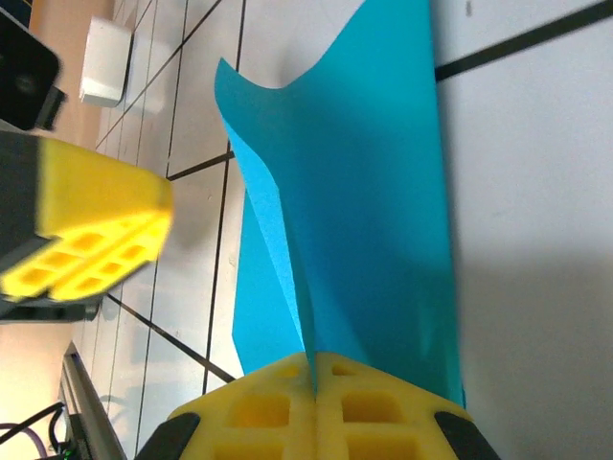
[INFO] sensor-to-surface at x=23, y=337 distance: 23.5 in
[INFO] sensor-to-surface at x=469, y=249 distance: 3.2 in
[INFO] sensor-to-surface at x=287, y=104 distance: 5.0 in
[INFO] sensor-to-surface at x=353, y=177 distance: 4.1 in
